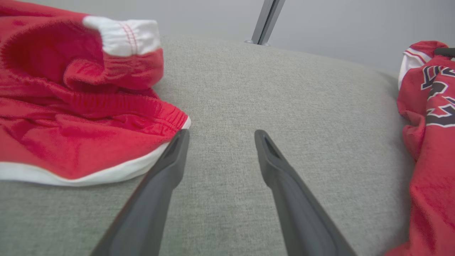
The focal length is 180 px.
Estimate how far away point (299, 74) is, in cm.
28.2
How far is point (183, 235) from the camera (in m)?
0.114
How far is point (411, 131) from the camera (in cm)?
19.9
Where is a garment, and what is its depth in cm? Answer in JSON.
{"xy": [89, 124], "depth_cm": 11.3}
